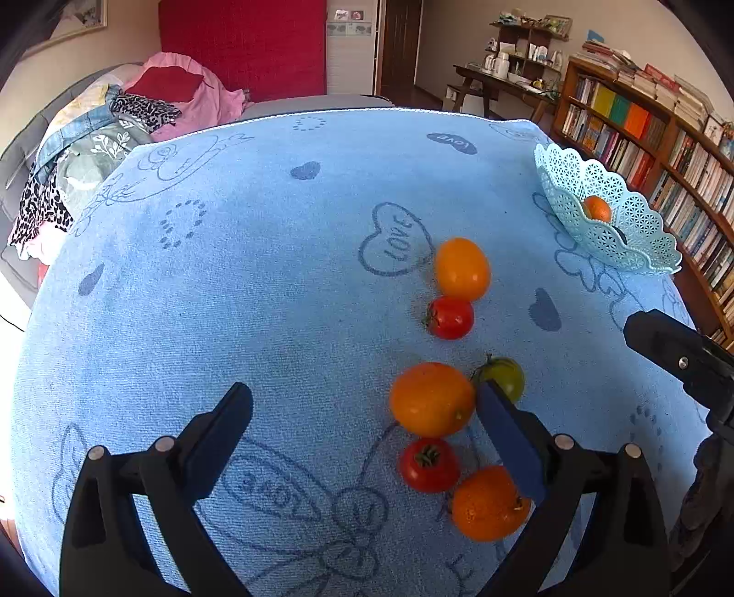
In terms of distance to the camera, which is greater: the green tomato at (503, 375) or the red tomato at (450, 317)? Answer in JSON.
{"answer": "red tomato"}
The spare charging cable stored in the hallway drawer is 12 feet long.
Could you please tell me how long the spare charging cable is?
The spare charging cable is 12 feet long.
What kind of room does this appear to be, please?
It appears to be a lived-in room in a home, with bookshelves along one side.
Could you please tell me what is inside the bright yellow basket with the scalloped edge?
The basket is light turquoise, not yellow.
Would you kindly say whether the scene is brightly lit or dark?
Brightly lit.
